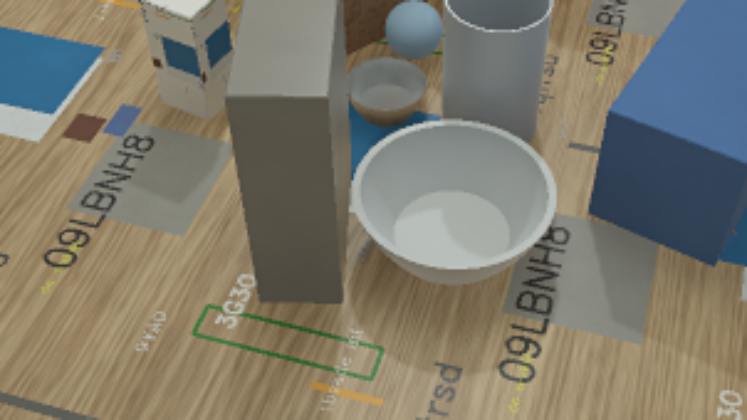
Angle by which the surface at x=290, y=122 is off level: 90 deg
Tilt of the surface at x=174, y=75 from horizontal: 90 deg
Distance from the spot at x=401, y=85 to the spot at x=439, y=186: 10.1 cm
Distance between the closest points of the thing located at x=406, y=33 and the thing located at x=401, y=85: 1.7 cm
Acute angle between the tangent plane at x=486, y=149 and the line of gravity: 24 deg
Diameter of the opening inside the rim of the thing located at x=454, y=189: 11.3 cm
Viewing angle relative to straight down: 42 deg
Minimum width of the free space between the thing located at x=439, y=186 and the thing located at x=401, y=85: 4.0 cm
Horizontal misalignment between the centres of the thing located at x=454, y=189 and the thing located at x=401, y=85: 12.5 cm
